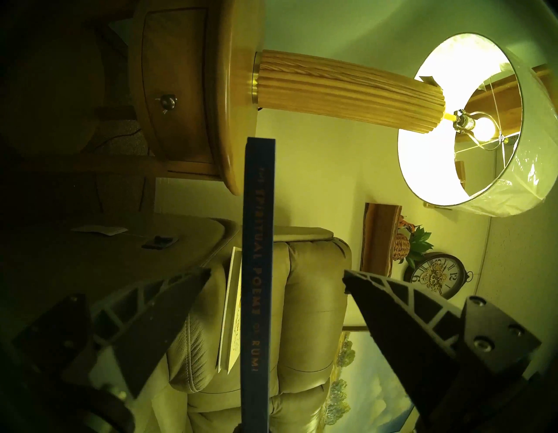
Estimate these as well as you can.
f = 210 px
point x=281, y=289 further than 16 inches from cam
yes
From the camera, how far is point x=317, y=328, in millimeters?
about 810 millimeters
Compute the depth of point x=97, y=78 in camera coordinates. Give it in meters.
about 0.518 meters
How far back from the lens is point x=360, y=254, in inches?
about 52.9 inches
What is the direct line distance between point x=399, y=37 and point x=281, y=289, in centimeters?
about 99.8 centimeters
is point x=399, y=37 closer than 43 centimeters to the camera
no
